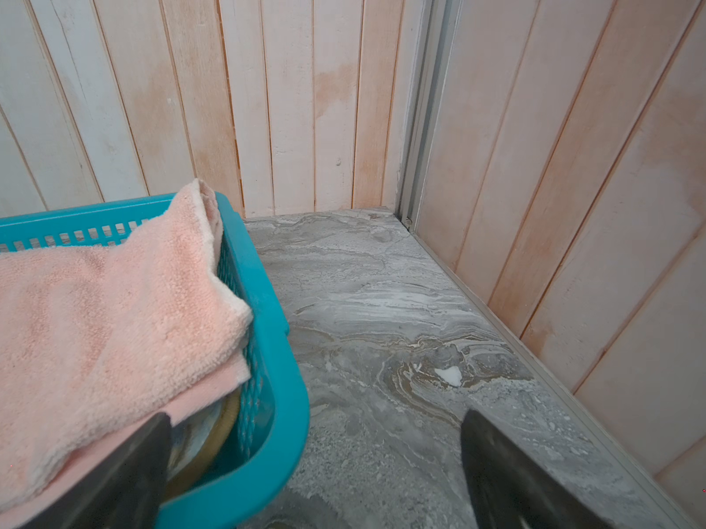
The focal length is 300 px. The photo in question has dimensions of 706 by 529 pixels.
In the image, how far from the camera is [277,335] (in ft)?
0.464

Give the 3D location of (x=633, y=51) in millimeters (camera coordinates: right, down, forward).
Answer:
(205, -148, 246)

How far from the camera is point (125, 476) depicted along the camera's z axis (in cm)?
6.6

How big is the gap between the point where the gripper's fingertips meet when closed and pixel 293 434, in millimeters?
19

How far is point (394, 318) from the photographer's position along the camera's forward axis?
310 mm

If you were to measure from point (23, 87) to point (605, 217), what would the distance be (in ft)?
2.074

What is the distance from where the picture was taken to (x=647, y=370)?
0.263 m

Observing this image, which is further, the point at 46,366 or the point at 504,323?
the point at 504,323

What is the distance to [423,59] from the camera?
429 millimetres

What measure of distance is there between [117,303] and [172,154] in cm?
28.4

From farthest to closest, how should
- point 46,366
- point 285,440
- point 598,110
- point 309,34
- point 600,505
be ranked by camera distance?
1. point 309,34
2. point 598,110
3. point 600,505
4. point 46,366
5. point 285,440

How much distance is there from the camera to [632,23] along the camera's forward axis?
0.245 meters

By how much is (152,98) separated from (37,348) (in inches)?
12.90

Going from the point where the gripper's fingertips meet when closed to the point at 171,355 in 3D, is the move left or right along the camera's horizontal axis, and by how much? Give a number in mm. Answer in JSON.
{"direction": "left", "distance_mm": 78}

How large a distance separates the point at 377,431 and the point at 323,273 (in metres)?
0.183

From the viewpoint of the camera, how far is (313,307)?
312mm

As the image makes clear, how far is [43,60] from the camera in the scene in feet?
0.996

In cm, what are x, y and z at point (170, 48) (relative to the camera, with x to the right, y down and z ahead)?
(-22.9, -25.5, 34.1)

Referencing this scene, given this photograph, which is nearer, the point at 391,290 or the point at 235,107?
the point at 391,290

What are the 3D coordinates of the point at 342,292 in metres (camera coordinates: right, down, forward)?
(-0.014, 0.029, 0.335)

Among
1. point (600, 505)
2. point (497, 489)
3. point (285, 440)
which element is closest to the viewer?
point (497, 489)

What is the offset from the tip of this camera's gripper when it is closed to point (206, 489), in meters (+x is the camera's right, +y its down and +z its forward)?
(-0.034, 0.019, -0.003)

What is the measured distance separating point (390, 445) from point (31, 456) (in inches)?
7.68

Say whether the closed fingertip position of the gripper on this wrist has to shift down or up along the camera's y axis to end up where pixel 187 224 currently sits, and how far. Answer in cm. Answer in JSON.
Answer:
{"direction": "up", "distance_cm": 7.7}

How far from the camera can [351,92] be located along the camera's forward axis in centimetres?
43.5

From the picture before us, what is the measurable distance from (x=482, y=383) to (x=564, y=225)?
0.165 metres

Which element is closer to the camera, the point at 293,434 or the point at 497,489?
the point at 497,489
